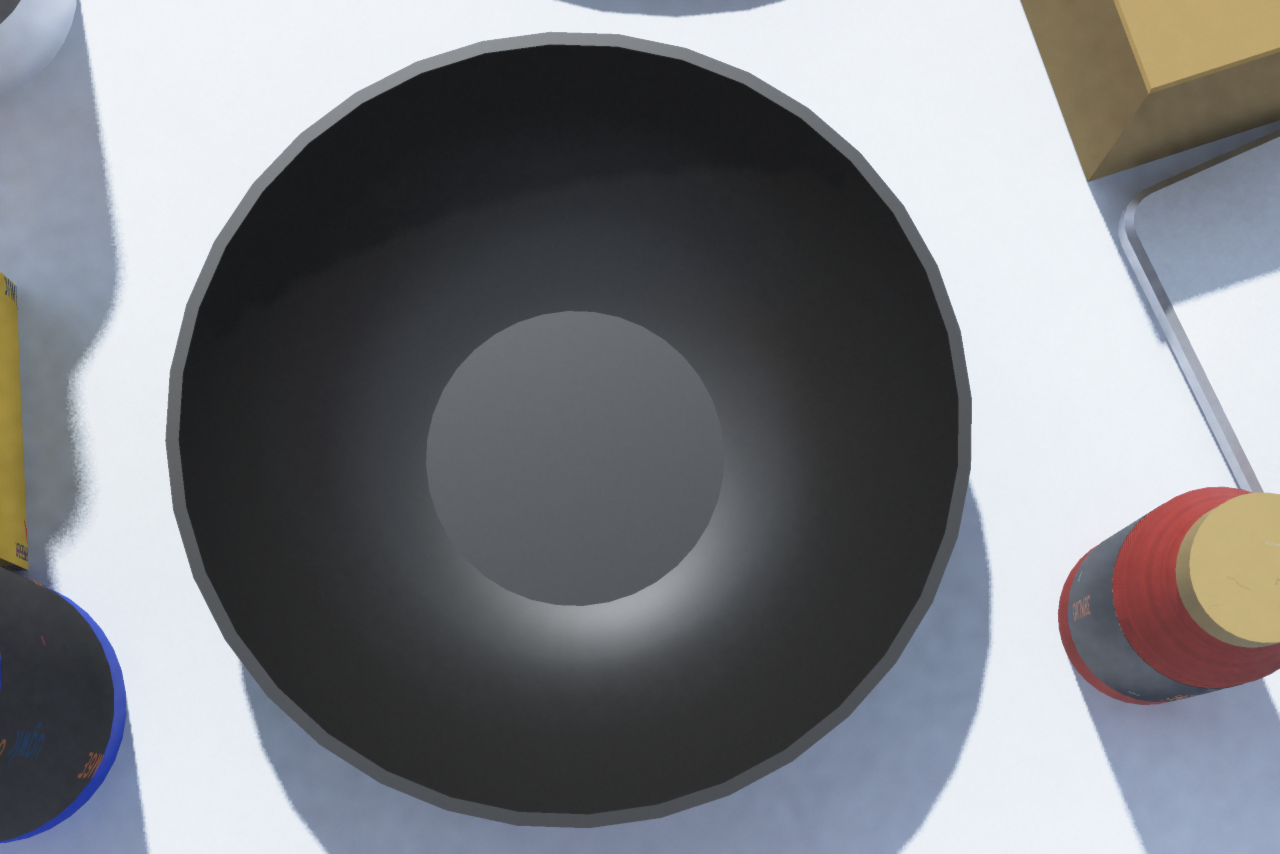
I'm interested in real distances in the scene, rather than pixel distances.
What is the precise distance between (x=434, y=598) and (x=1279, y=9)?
240 mm

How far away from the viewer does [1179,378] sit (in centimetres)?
62.9

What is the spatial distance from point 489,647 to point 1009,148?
0.595ft

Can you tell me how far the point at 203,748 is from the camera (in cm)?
61.4

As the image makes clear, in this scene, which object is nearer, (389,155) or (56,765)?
(56,765)

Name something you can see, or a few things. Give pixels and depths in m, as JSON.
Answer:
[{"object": "bowl", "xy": [569, 429], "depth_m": 0.623}]

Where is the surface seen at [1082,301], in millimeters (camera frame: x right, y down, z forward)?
(111, -31, 632)

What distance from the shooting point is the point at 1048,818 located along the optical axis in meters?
0.612

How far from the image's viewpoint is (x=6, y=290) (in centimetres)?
62.0

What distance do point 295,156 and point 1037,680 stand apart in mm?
219

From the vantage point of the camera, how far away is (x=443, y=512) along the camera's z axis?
0.619m

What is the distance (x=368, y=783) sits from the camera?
61.3 cm

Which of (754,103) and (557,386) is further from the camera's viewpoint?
(557,386)

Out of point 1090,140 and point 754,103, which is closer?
point 754,103

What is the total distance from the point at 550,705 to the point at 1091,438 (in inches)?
5.90

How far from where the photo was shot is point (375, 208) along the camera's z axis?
0.605 m

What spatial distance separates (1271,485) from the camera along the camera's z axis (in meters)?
0.613

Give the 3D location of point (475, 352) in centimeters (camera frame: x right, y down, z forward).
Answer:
(-4.1, -1.8, 62.6)
